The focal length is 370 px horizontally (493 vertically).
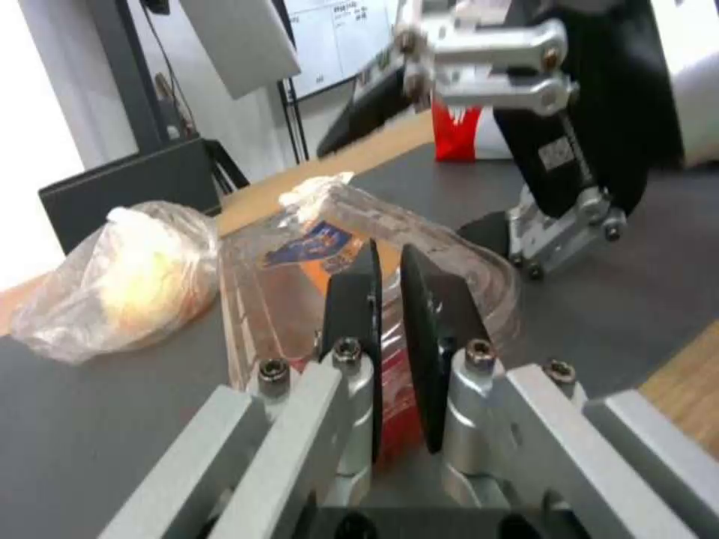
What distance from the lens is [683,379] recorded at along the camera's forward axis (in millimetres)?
121

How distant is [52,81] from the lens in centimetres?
55.3

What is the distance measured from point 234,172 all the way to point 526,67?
7.343 feet

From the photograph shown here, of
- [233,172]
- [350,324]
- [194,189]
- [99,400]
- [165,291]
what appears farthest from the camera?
[233,172]

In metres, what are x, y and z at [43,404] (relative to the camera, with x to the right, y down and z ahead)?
(-0.204, 0.064, 0.232)

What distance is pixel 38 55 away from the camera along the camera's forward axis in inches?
21.26

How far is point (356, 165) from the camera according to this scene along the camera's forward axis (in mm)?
523

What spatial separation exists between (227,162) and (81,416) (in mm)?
2106

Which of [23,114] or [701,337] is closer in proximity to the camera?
[701,337]

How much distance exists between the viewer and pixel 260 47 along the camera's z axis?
1604 millimetres

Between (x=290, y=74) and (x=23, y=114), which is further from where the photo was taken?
(x=290, y=74)

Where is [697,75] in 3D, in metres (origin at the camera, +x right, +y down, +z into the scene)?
(0.090, -0.039, 0.096)

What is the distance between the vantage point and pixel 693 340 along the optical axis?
0.133 meters

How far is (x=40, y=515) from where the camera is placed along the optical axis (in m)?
0.160

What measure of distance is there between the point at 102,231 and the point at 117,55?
549mm

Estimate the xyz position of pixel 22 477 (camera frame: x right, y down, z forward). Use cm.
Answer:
(-17.1, 7.8, 18.3)

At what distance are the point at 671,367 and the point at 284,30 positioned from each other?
1.668 meters

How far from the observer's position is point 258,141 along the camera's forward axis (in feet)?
9.106

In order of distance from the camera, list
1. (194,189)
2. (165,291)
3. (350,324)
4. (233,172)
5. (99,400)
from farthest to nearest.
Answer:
1. (233,172)
2. (194,189)
3. (165,291)
4. (99,400)
5. (350,324)

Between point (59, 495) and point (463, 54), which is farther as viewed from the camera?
point (59, 495)

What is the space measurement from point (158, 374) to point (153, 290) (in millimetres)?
51

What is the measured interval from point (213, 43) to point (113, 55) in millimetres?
1167

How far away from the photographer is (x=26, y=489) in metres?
0.175
